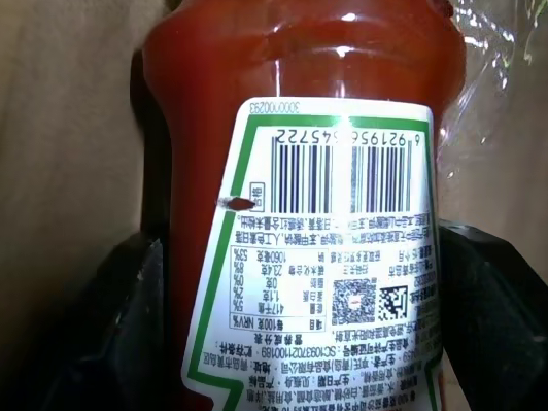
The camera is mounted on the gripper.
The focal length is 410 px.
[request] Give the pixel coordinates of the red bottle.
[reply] (303, 155)
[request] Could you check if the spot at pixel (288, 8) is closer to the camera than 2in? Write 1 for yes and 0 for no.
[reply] 0
